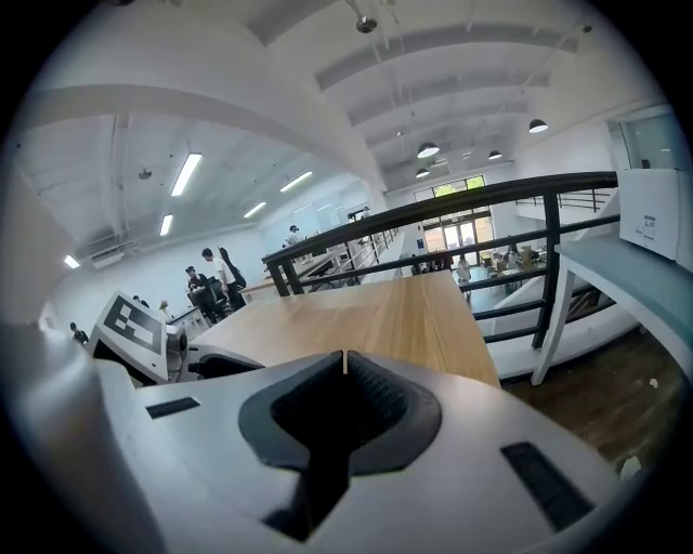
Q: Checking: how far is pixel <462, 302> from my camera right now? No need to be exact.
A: approximately 35 cm
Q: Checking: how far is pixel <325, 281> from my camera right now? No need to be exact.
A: approximately 93 cm
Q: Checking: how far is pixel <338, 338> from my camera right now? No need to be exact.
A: approximately 39 cm
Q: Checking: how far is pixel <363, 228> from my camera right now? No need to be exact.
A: approximately 71 cm
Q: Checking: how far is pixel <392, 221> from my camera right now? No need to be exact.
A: approximately 65 cm
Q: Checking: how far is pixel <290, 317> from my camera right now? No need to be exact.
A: approximately 61 cm
